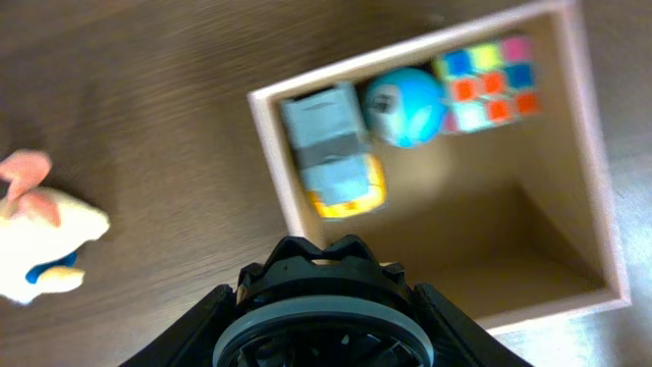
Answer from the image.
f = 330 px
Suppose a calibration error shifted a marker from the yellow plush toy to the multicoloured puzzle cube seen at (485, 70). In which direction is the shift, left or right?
Right

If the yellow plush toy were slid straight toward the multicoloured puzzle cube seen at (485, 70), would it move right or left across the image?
Right

